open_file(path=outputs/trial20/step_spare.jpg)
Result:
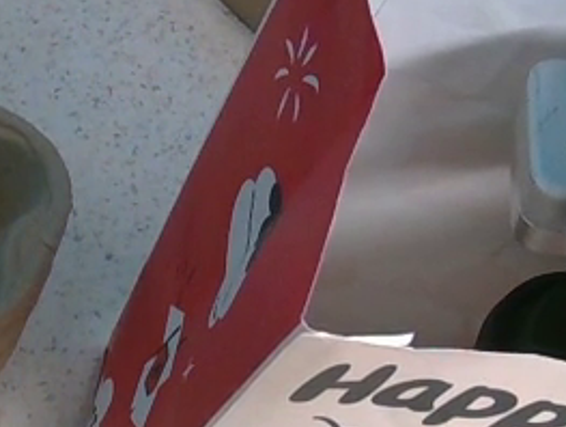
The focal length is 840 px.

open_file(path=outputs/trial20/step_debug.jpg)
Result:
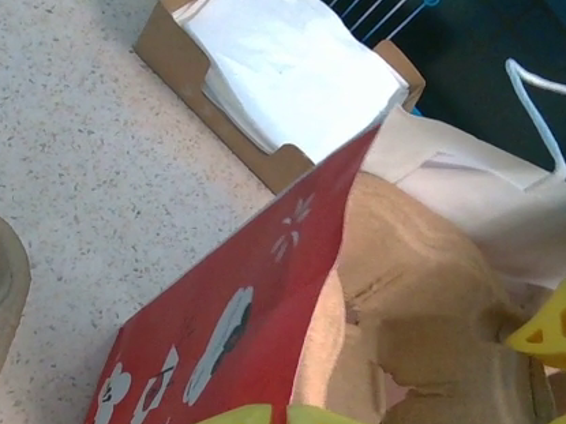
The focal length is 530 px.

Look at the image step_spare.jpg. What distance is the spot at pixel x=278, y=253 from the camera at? About 15.4 cm.
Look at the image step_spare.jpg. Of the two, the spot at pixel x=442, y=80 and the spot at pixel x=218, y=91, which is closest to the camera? The spot at pixel x=442, y=80.
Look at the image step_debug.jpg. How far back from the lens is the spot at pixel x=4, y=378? About 29.2 cm.
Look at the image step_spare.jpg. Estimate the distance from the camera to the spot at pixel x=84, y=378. About 37.5 cm.
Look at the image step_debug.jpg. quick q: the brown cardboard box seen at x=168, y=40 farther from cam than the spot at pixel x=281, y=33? No.
